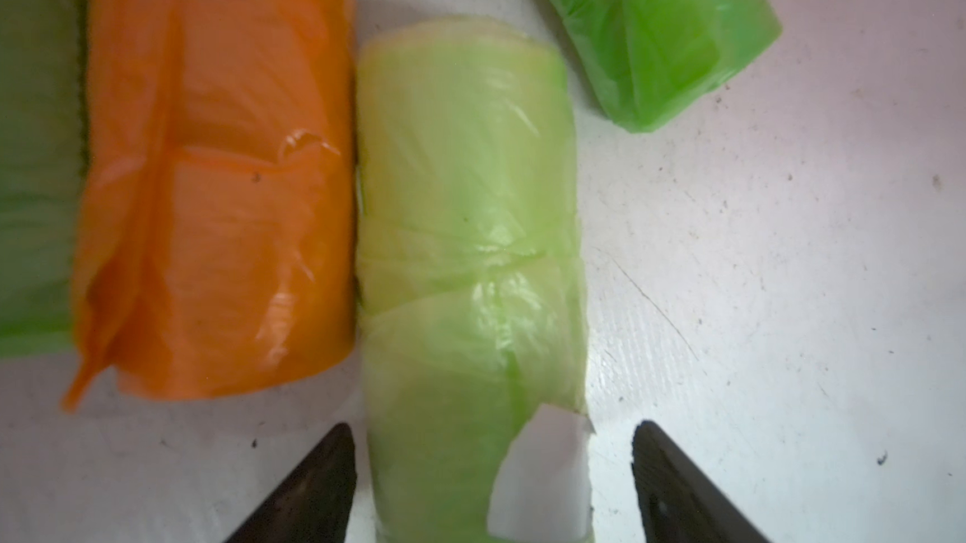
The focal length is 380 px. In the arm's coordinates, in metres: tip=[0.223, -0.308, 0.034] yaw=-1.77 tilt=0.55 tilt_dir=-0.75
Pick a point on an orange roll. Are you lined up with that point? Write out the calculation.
Orange roll: at (211, 196)
Where the gripper would land: (489, 446)
Offset right in the image ≈ -0.053 m
Offset up in the image ≈ 0.057 m
Image right, in the arm's axes = (cos(yaw), sin(yaw)) = (cos(-1.77), sin(-1.77)) = (-0.198, -0.980)
Image up, in the arm's axes = (-sin(yaw), cos(yaw)) = (0.980, -0.198)
Move = offset right × image right + offset up × image up = -0.053 × (-0.198, -0.980) + 0.057 × (0.980, -0.198) = (0.066, 0.041) m
Target = tip + move = (0.223, -0.308) + (0.066, 0.041) = (0.289, -0.267) m
Length of the move = √(0.066² + 0.041²) = 0.078 m
Lined up (within 0.02 m)? 0.078 ≥ 0.02, so no
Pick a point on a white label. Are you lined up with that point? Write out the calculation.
White label: at (538, 481)
Where the gripper would land: (489, 446)
Offset right in the image ≈ 0.002 m
Offset up in the image ≈ 0.006 m (measured parallel to the ground, though from here the point appears below the landing spot)
Image right, in the arm's axes = (cos(yaw), sin(yaw)) = (cos(-1.77), sin(-1.77)) = (-0.198, -0.980)
Image up, in the arm's axes = (-sin(yaw), cos(yaw)) = (0.980, -0.198)
Move = offset right × image right + offset up × image up = 0.002 × (-0.198, -0.980) + 0.006 × (0.980, -0.198) = (0.005, -0.003) m
Target = tip + move = (0.223, -0.308) + (0.005, -0.003) = (0.228, -0.311) m
Length of the move = √(0.005² + (-0.003)²) = 0.006 m
Lined up (within 0.02 m)? 0.006 < 0.02, so yes
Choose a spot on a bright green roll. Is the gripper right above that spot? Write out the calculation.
Bright green roll: at (665, 10)
Where the gripper would land: (489, 446)
Offset right in the image ≈ 0.036 m
Offset up in the image ≈ 0.097 m
Image right, in the arm's axes = (cos(yaw), sin(yaw)) = (cos(-1.77), sin(-1.77)) = (-0.198, -0.980)
Image up, in the arm's axes = (-sin(yaw), cos(yaw)) = (0.980, -0.198)
Move = offset right × image right + offset up × image up = 0.036 × (-0.198, -0.980) + 0.097 × (0.980, -0.198) = (0.088, -0.054) m
Target = tip + move = (0.223, -0.308) + (0.088, -0.054) = (0.311, -0.362) m
Length of the move = √(0.088² + (-0.054)²) = 0.103 m
Lined up (within 0.02 m)? 0.103 ≥ 0.02, so no
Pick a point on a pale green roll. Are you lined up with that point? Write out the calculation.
Pale green roll: at (462, 252)
Where the gripper would land: (489, 446)
Offset right in the image ≈ -0.013 m
Offset up in the image ≈ 0.047 m
Image right, in the arm's axes = (cos(yaw), sin(yaw)) = (cos(-1.77), sin(-1.77)) = (-0.198, -0.980)
Image up, in the arm's axes = (-sin(yaw), cos(yaw)) = (0.980, -0.198)
Move = offset right × image right + offset up × image up = -0.013 × (-0.198, -0.980) + 0.047 × (0.980, -0.198) = (0.049, 0.003) m
Target = tip + move = (0.223, -0.308) + (0.049, 0.003) = (0.272, -0.305) m
Length of the move = √(0.049² + 0.003²) = 0.049 m
Lined up (within 0.02 m)? 0.049 ≥ 0.02, so no
